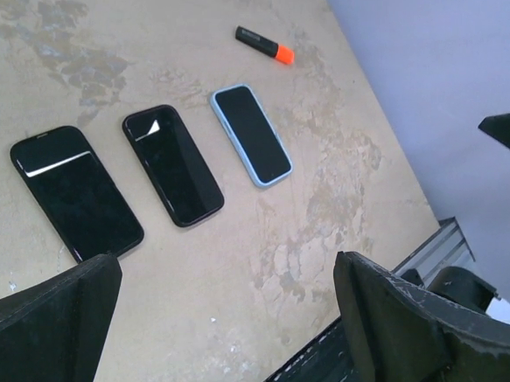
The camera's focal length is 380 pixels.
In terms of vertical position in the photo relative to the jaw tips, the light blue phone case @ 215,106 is further up.
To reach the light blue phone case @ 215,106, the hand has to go left.
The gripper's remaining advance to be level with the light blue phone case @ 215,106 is 36.6 cm.
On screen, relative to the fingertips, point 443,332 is lower.
